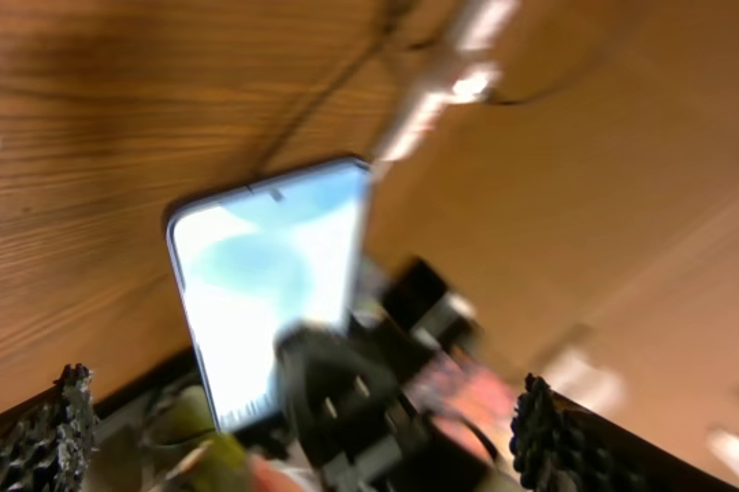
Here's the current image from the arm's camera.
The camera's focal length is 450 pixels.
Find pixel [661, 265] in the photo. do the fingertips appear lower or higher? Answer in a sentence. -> In the photo, the fingertips appear lower than pixel [661, 265].
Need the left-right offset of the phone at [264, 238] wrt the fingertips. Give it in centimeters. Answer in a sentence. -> With respect to the gripper tips, the lateral displacement of the phone at [264, 238] is 1.6 centimeters left.
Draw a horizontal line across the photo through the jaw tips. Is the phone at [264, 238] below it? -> No.
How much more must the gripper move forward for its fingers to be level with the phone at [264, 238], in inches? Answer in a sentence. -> In the pointing direction, the distance still to close between the jaws and the phone at [264, 238] is 3.0 inches.
